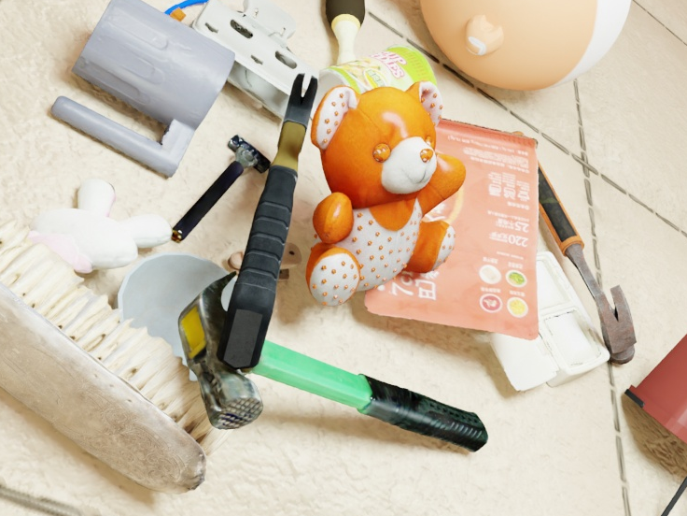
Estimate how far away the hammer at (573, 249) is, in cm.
100.5
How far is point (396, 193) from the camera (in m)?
0.642
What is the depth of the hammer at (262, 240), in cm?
61.8
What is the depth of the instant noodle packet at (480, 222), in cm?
81.7
